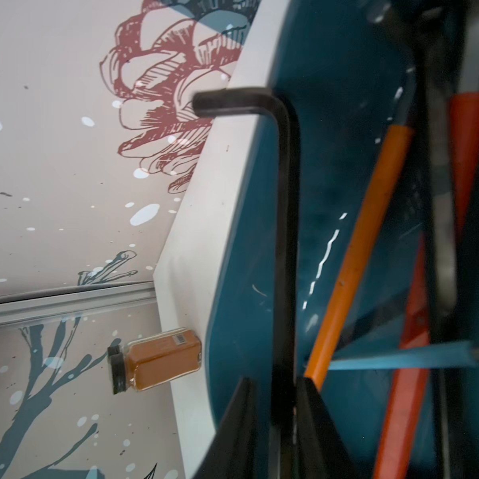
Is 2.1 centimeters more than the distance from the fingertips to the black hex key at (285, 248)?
no
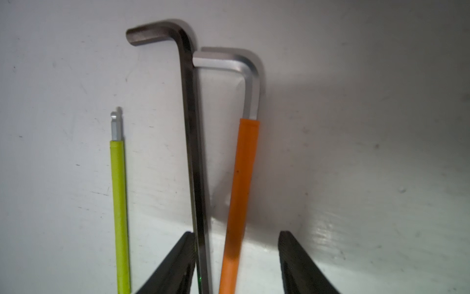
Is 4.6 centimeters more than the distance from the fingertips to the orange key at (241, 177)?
yes
